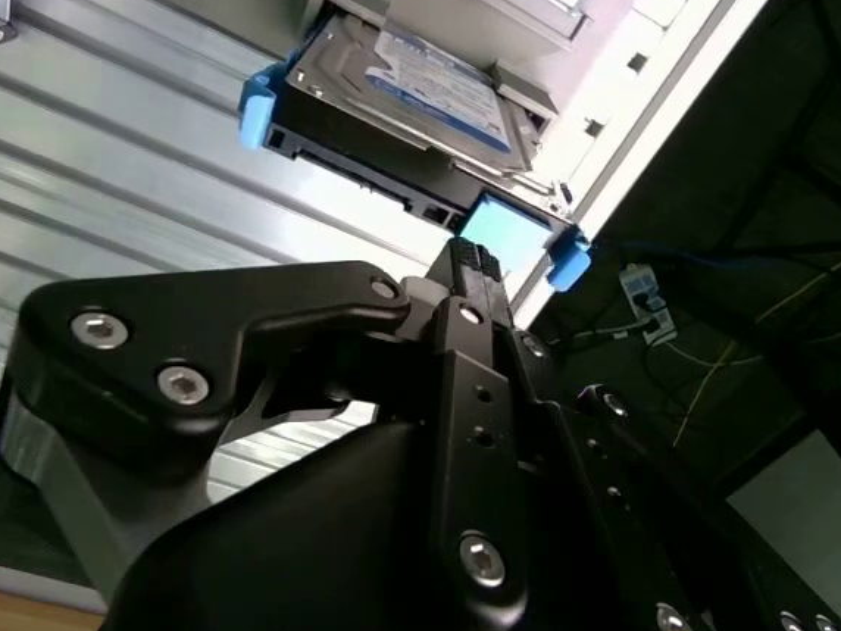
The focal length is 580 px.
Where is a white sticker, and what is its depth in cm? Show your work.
Position in the image: (425, 77)
Edge pixels: (376, 51), (502, 118)
Size in the image = sqrt((502 - 376)^2 + (118 - 51)^2) = 143 px
True size ≈ 5.8 cm
Distance from the camera = focal length * true size / size in the image = 580 * 5.8 / 143 = 23.5 cm
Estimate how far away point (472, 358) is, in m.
0.11
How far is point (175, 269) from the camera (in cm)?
39.5
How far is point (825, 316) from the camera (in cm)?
139.0
